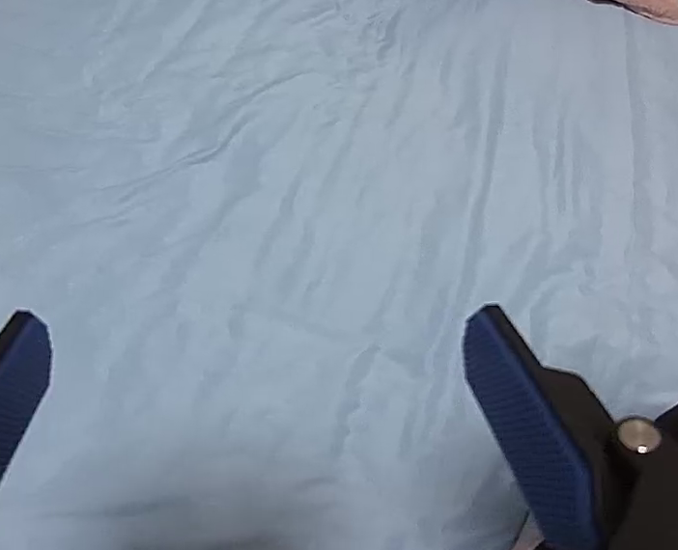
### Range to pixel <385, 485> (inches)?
17.1 inches

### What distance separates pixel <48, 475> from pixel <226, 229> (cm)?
26.4 centimetres

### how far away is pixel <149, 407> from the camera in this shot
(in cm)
43.8 centimetres

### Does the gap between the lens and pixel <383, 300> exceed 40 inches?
nope

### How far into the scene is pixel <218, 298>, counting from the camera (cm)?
48.9 centimetres

